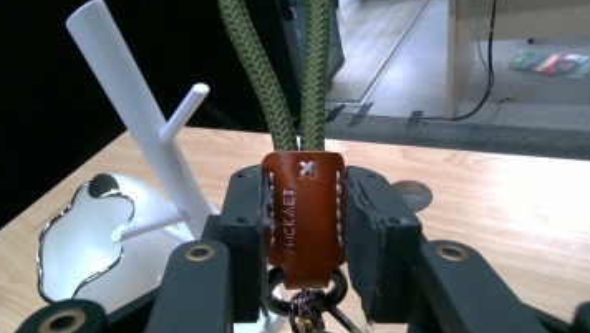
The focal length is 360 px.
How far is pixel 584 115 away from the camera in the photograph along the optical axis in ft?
4.540

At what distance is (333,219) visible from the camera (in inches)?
3.77

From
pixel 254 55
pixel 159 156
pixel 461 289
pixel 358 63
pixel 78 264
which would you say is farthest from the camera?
pixel 358 63

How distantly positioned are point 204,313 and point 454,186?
36.3 centimetres

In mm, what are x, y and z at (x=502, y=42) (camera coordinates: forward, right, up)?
(1950, 1084, 649)

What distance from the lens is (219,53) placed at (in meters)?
1.341

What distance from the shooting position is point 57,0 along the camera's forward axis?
694mm

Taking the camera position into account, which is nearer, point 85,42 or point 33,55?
point 85,42

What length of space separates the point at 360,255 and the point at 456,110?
5.411ft

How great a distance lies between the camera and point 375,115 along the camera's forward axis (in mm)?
1708

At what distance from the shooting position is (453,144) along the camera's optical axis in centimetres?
141.5

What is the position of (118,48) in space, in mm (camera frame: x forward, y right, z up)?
(164, -82, 55)

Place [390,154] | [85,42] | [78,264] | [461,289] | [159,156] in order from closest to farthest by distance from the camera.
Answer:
[461,289] → [85,42] → [159,156] → [78,264] → [390,154]

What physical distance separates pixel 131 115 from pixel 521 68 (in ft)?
6.401

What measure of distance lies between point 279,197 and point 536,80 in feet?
6.209

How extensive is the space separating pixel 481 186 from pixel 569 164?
8.3 cm

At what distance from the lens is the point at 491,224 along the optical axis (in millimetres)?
326

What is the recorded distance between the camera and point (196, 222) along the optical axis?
22.8 cm

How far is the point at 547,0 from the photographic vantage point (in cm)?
111.9

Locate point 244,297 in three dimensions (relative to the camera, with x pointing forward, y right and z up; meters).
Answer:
(0.076, -0.011, -0.028)

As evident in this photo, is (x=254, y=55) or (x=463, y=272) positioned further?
(x=254, y=55)

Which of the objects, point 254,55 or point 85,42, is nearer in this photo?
point 254,55

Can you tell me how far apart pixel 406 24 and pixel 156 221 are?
2585 millimetres
